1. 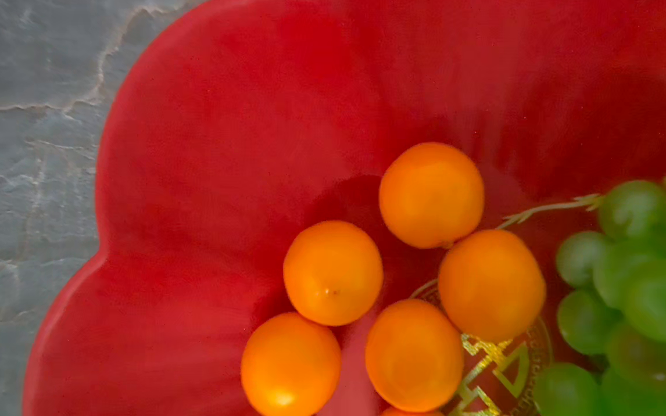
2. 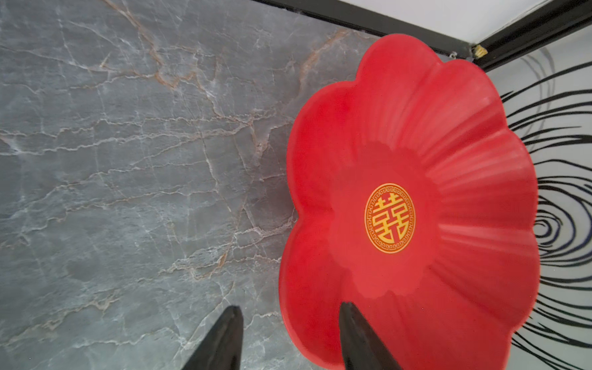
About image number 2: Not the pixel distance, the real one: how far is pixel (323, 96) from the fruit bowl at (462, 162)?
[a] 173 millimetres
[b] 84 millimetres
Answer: a
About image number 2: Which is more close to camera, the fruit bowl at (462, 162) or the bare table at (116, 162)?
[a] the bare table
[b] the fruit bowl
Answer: a
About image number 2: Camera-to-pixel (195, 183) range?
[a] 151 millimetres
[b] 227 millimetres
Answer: a
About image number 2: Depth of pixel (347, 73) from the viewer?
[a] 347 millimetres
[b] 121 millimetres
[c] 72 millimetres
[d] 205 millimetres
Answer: d
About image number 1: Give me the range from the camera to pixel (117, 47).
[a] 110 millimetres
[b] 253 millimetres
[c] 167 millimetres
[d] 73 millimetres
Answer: c
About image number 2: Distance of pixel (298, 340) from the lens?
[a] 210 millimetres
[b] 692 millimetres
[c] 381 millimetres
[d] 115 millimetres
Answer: d
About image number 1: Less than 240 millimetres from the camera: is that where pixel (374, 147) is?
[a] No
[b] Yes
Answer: b
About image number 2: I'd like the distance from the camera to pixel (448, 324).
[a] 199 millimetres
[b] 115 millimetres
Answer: a
